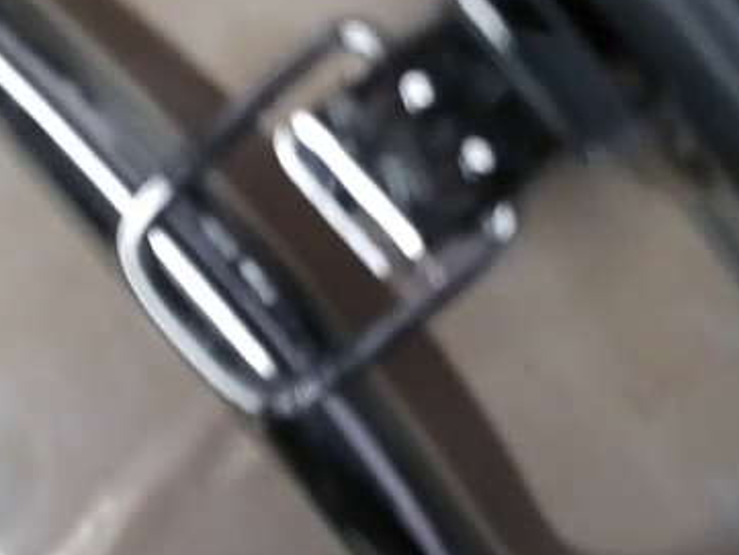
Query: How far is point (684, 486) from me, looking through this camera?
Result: 9.4 centimetres.
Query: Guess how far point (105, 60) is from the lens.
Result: Roughly 8.0 centimetres.
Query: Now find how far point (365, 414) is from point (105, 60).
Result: It comes to 3.5 centimetres.
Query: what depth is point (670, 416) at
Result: 9.3 centimetres, roughly.
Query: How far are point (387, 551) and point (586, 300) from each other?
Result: That's roughly 2.8 centimetres.
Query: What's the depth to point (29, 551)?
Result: I'd say 9.2 centimetres.
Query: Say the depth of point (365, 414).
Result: 8.1 centimetres, roughly.
